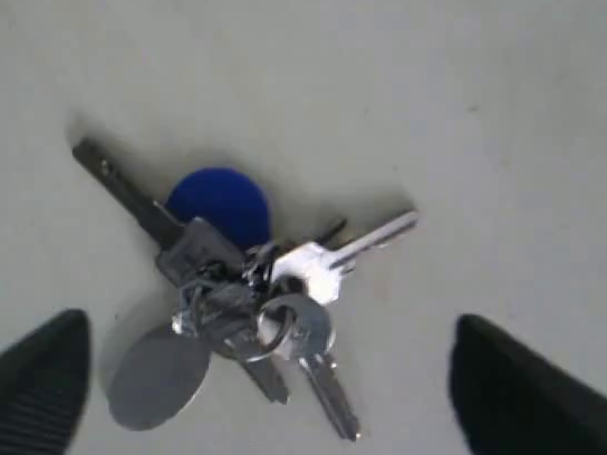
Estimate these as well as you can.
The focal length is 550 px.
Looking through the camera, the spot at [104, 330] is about 0.170 metres away.
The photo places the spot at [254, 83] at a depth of 0.168 metres.
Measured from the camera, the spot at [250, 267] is 0.168 metres away.
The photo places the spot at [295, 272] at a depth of 0.169 metres.
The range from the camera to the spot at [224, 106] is 0.168 metres.
